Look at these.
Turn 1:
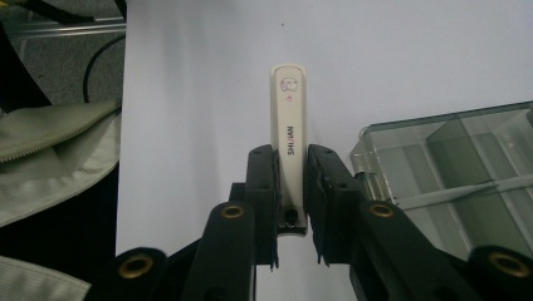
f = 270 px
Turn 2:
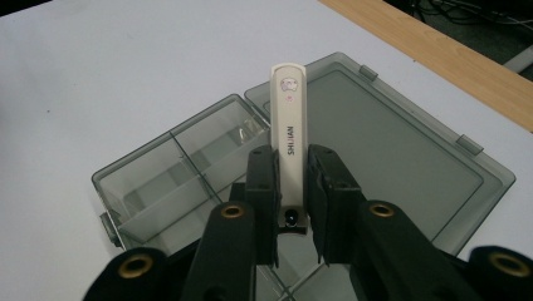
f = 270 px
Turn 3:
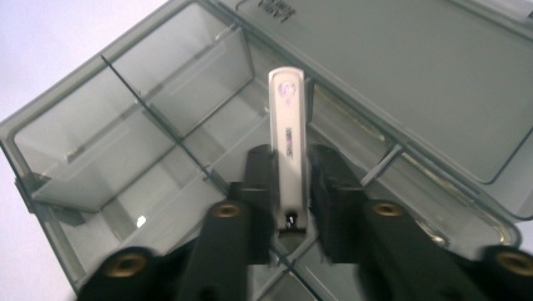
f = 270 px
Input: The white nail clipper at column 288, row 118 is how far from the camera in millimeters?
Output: 94 mm
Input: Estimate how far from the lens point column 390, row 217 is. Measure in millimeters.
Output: 64 mm
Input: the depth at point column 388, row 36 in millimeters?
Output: 173 mm
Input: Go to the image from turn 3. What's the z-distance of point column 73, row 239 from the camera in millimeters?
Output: 153 mm
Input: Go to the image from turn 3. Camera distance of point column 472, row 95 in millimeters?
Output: 151 mm
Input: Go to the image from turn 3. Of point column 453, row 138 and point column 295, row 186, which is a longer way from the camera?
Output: point column 453, row 138
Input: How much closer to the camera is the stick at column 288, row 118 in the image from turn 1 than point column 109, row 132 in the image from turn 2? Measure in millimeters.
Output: 178 mm
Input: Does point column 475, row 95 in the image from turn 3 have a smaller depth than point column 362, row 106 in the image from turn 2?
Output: yep
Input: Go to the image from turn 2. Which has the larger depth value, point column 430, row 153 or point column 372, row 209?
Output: point column 430, row 153
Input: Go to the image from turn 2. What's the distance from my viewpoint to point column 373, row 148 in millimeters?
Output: 246 mm
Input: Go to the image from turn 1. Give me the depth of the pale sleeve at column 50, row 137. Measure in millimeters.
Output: 242 mm
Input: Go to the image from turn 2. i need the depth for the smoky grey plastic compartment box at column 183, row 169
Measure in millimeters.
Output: 244 mm
